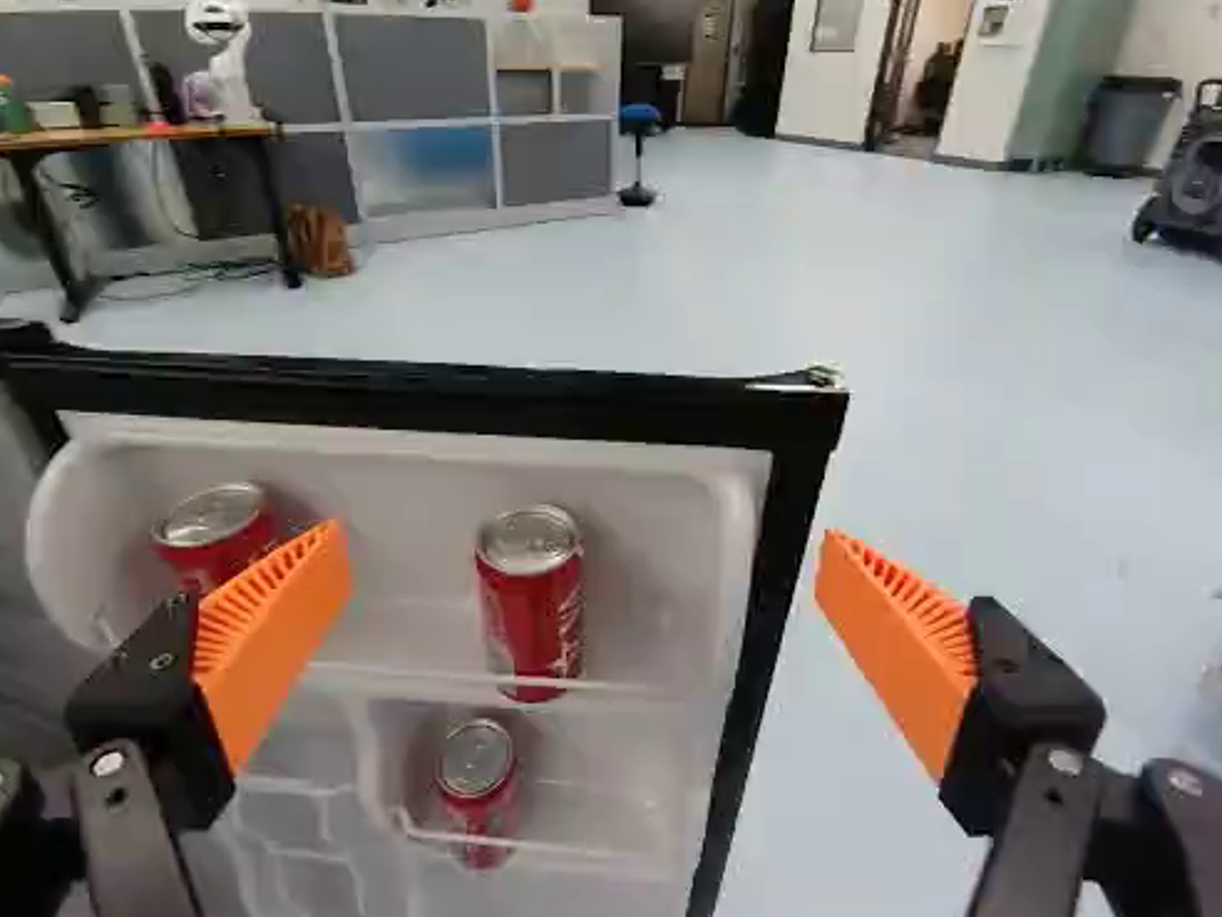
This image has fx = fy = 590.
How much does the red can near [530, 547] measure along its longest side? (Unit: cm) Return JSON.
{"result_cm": 9.5}
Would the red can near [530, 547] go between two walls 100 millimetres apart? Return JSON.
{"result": true}
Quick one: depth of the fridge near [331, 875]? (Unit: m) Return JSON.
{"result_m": 0.480}
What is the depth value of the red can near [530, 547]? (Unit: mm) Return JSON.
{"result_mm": 318}
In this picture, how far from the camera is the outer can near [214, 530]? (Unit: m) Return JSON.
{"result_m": 0.316}
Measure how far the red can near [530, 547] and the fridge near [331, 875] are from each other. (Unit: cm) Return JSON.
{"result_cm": 39.1}
